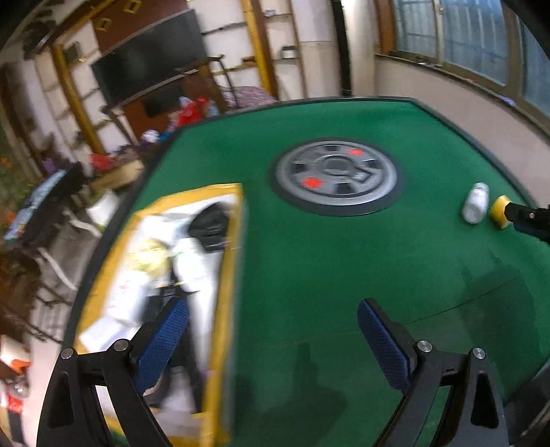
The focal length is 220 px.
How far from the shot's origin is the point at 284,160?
379 millimetres

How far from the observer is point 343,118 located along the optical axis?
492 millimetres

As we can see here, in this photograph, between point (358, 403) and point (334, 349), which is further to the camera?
point (334, 349)

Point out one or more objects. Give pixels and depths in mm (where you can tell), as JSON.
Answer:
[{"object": "round grey disc", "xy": [336, 176], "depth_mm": 326}, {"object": "yellow tape roll", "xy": [500, 211]}]

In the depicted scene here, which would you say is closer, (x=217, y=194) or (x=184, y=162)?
(x=217, y=194)

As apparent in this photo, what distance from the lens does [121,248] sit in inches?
10.40

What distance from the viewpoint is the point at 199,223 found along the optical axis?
0.26m

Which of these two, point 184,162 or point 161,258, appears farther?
point 184,162

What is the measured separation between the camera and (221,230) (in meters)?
0.25

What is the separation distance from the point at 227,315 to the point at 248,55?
7.558 feet

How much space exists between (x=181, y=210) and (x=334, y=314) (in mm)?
235

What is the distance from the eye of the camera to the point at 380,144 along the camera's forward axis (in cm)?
38.1

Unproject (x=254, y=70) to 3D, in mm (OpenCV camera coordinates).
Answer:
(-192, -1530, 1798)

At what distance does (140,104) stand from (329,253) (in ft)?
8.39

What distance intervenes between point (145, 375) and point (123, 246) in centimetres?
27.7

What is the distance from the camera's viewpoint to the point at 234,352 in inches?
6.80

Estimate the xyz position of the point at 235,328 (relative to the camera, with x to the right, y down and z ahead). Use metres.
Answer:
(-0.037, 0.100, 0.190)

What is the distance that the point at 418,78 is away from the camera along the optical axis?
111.0 cm
